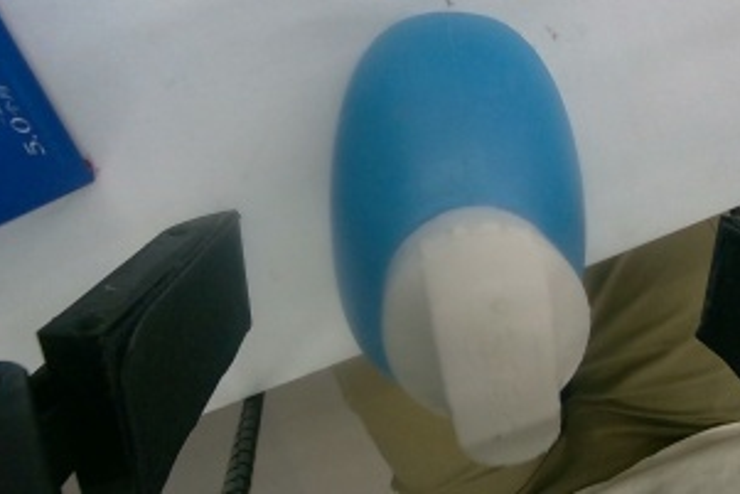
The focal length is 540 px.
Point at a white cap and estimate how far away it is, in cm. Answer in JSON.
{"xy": [488, 310], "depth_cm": 7.5}
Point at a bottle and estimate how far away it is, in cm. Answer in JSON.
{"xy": [458, 190], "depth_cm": 9.1}
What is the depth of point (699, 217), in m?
0.287
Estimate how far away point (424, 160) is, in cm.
9.4
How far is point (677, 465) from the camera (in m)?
0.434
